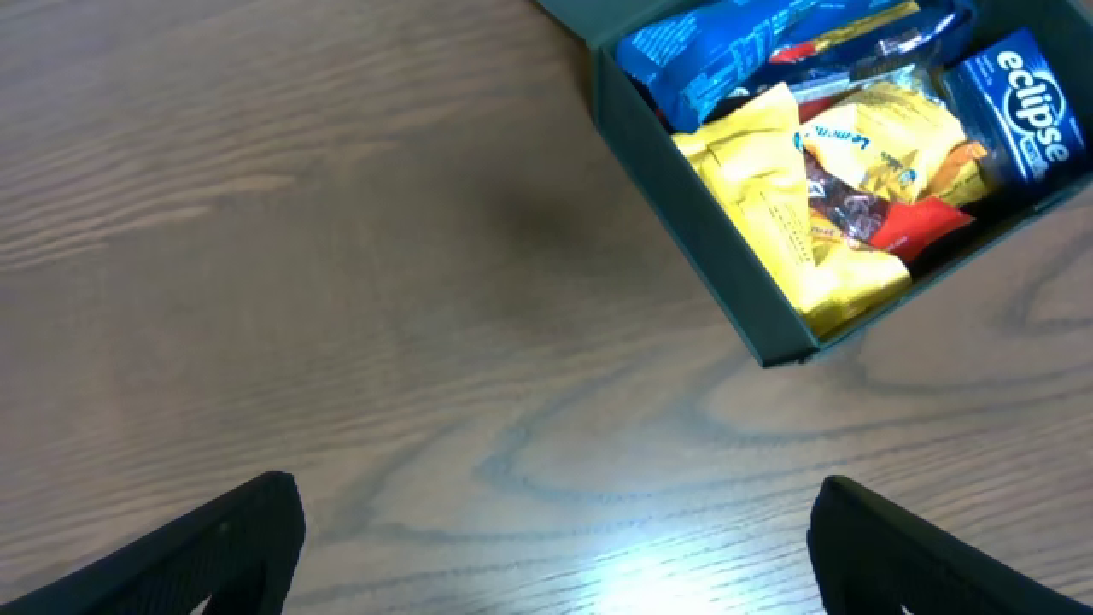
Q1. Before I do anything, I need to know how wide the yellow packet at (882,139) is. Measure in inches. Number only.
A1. 2.3

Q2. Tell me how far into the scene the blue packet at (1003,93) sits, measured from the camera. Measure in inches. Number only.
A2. 10.6

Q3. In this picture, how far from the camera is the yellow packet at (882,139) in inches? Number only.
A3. 10.5

